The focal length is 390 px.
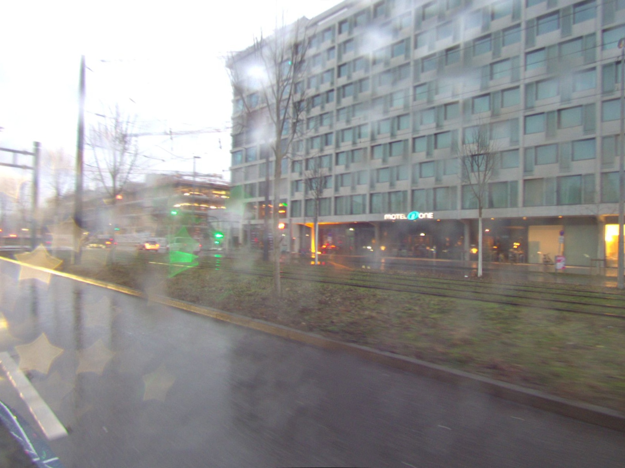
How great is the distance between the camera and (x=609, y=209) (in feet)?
96.2

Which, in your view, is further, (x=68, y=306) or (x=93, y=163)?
(x=93, y=163)

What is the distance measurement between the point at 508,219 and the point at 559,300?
101 ft

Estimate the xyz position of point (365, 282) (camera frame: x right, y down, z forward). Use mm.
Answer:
(1706, 1511, 12412)

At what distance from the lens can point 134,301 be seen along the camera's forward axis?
9.13 m

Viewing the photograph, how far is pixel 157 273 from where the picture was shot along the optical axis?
15.8 meters

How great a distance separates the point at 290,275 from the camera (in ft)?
48.8

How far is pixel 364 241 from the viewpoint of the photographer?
201 ft

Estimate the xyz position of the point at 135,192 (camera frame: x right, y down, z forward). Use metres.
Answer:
(-7.22, -1.64, 16.25)

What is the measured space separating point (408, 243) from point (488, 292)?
116 feet

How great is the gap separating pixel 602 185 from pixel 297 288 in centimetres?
3093

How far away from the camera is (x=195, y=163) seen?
1384 inches

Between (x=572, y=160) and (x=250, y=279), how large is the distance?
30.8m

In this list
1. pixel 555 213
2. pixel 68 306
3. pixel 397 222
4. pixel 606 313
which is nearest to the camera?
pixel 606 313

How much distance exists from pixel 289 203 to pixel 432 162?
74.9ft

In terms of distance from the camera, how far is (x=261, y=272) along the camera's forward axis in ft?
52.4

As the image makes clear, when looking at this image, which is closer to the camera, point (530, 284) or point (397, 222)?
point (530, 284)

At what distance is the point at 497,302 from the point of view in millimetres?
8398

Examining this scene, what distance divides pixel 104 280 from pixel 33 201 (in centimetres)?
1860

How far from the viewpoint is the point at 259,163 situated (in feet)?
217

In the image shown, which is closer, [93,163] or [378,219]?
[93,163]

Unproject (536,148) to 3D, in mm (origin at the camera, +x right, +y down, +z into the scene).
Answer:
(19741, -7374, 33572)

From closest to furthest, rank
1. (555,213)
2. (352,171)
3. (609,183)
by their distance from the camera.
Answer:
(609,183)
(555,213)
(352,171)
